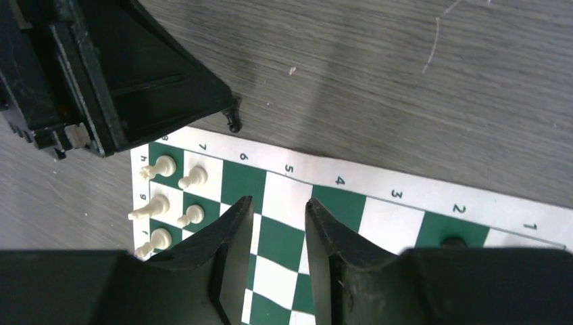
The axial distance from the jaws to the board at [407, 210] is 1.7 centimeters.
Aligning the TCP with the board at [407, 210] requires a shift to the right.
